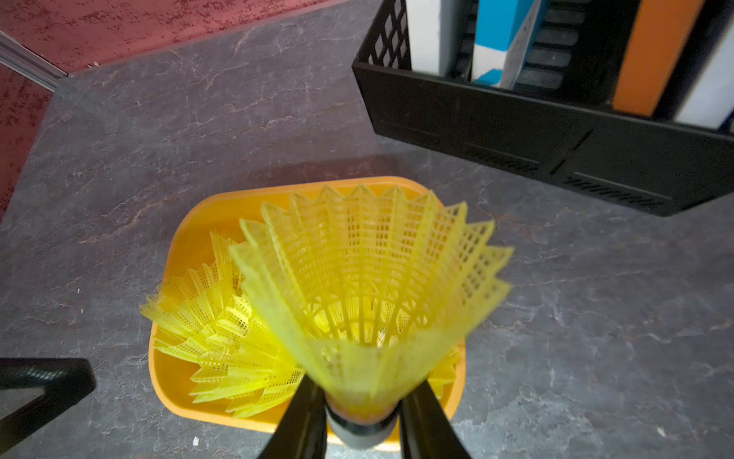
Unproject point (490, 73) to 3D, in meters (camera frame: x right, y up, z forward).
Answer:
(0.087, 0.096, 0.175)

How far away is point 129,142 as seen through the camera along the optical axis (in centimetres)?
39.6

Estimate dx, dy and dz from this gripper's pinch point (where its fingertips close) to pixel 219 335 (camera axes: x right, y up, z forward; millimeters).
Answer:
(-110, -28, 102)

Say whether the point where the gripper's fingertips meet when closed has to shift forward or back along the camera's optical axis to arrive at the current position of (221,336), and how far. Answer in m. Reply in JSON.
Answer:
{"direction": "forward", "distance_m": 0.102}

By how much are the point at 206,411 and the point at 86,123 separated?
522 mm

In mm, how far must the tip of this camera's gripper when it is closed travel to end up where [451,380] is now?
84

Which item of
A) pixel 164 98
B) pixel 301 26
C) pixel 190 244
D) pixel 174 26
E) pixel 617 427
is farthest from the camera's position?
pixel 174 26

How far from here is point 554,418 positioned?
0.186m

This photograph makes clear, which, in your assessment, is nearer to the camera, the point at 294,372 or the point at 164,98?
the point at 294,372

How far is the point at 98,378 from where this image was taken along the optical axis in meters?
0.298

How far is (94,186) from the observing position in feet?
1.279

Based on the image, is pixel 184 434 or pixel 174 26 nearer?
pixel 184 434

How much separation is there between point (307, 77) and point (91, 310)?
1.281 ft

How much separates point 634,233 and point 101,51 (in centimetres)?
82.5

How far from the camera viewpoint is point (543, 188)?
0.226m

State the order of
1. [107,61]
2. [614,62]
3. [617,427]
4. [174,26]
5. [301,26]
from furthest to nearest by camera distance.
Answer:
1. [107,61]
2. [174,26]
3. [301,26]
4. [617,427]
5. [614,62]

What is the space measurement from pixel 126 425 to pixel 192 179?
0.264 meters

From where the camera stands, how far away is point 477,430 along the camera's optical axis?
0.195m

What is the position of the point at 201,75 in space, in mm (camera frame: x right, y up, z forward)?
(-243, 211, 390)

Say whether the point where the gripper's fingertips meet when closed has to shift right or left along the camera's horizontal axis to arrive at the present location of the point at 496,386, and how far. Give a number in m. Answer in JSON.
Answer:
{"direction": "right", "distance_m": 0.103}

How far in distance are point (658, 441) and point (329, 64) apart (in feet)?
1.409

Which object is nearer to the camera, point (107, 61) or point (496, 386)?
point (496, 386)

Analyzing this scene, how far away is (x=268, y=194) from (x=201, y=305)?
0.094 m

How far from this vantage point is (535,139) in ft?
0.609

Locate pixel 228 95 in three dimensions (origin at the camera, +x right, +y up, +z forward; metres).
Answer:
(-0.188, 0.170, 0.363)

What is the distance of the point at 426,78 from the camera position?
0.180 m

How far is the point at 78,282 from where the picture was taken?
13.63 inches
